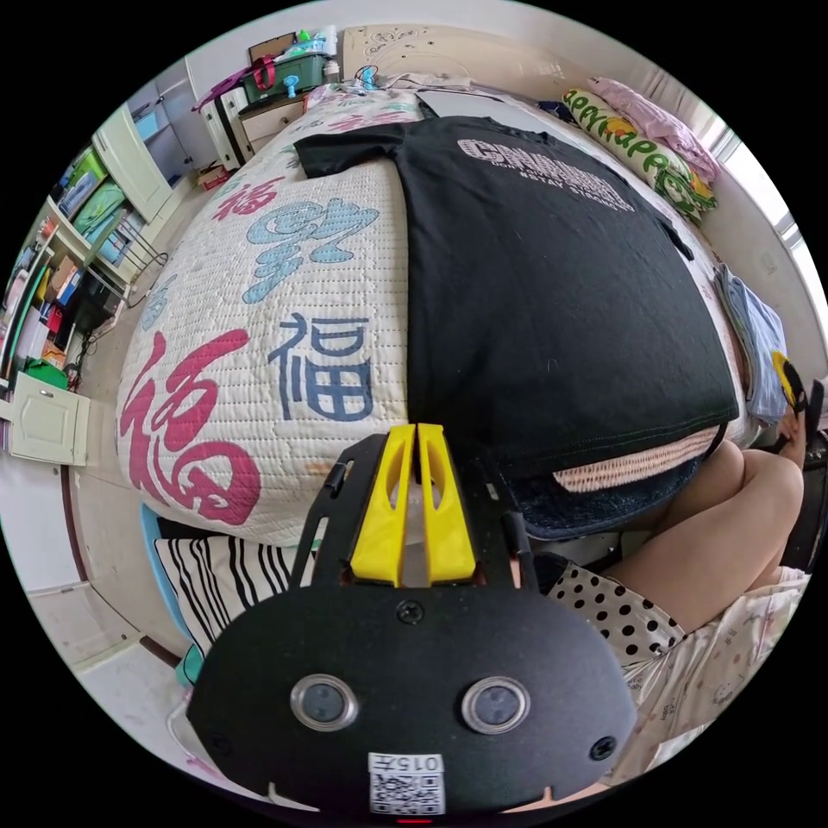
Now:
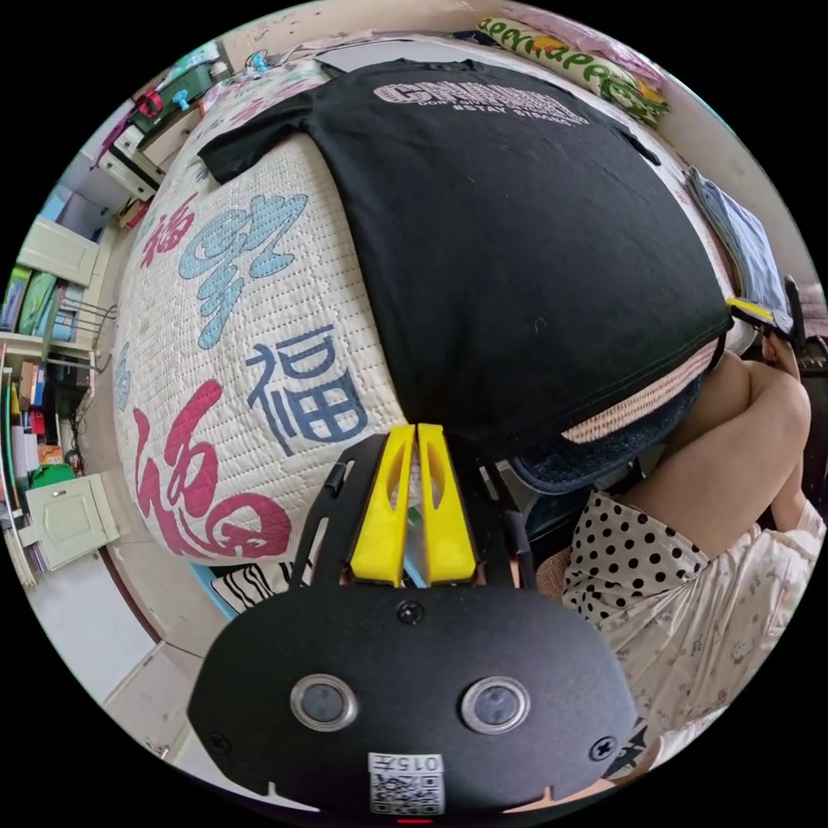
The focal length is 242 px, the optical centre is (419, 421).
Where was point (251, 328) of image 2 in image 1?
[295, 298]
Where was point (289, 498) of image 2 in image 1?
[269, 462]
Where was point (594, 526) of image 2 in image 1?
[566, 597]
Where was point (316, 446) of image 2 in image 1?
[316, 418]
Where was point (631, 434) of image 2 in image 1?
[622, 496]
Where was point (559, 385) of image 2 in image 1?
[560, 423]
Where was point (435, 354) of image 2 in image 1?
[452, 366]
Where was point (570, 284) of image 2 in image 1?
[585, 339]
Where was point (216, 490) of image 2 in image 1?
[201, 429]
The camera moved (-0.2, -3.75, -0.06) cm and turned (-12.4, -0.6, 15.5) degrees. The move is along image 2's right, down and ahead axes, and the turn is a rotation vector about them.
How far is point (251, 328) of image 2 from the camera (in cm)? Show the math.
In image 1: (295, 298)
Lens distortion: too large to triangulate
Depth: about 16.4 cm
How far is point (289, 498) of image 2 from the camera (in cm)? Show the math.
In image 1: (269, 462)
Lens distortion: too large to triangulate
Depth: about 17.7 cm
